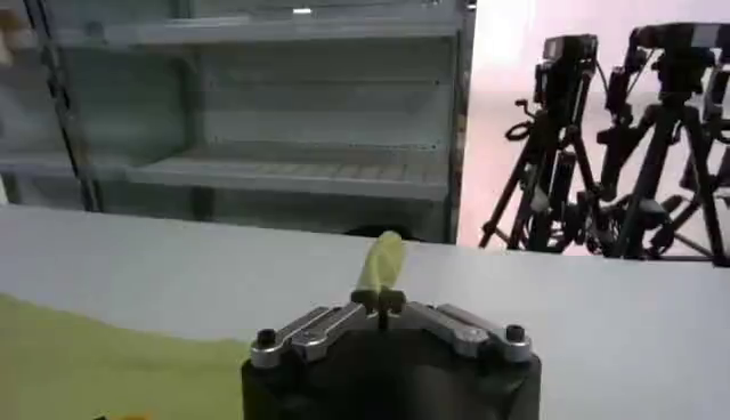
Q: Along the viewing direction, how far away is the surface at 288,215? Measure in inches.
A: 54.5 in
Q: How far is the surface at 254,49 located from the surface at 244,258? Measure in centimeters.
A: 103.0 cm
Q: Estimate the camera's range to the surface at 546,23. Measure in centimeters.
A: 117.4 cm
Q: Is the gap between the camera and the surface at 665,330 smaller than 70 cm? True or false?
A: True
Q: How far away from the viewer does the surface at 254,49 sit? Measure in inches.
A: 49.0 in
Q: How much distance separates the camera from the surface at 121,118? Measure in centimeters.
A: 105.9 cm
